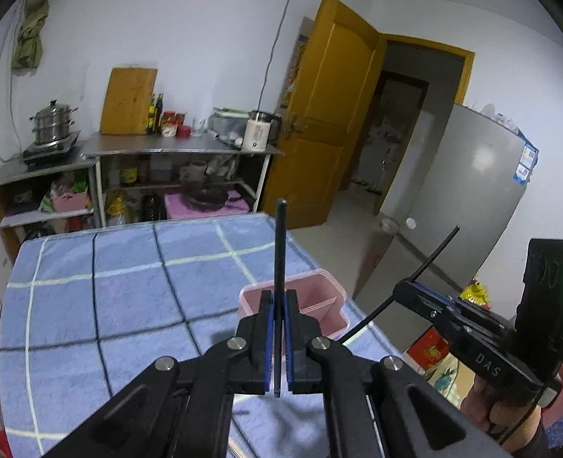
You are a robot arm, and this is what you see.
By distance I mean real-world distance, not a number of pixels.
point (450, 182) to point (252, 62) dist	1.49 meters
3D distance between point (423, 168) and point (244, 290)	2.91 meters
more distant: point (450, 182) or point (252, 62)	Point (252, 62)
